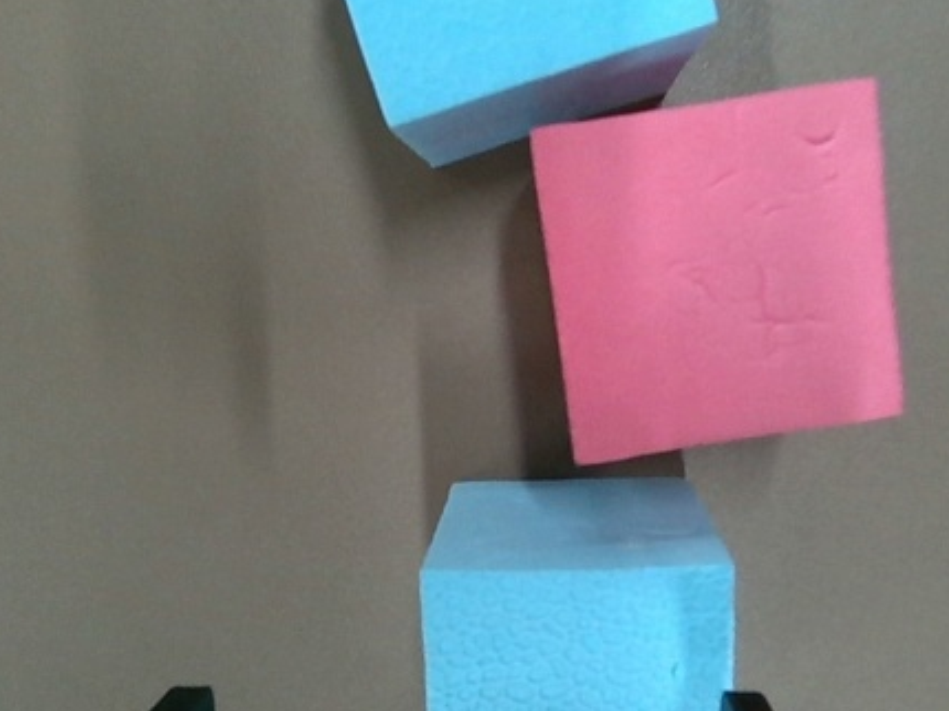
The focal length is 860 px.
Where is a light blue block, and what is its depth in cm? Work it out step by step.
Location: (574, 595)
Opposite edges: (427, 664), (732, 661)
Size in the image = sqrt((732 - 427)^2 + (664 - 661)^2) = 305 px
Physical size ≈ 5.8 cm
Depth = focal length * physical size / size in the image = 860 * 5.8 / 305 = 16.4 cm
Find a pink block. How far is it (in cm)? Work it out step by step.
Location: (718, 230)
Opposite edges: (554, 295), (886, 248)
Size in the image = sqrt((886 - 554)^2 + (295 - 248)^2) = 335 px
Physical size ≈ 5.9 cm
Depth = focal length * physical size / size in the image = 860 * 5.9 / 335 = 15.1 cm
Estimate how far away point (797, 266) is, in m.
0.15
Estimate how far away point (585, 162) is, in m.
0.15
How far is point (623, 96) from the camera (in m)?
0.18
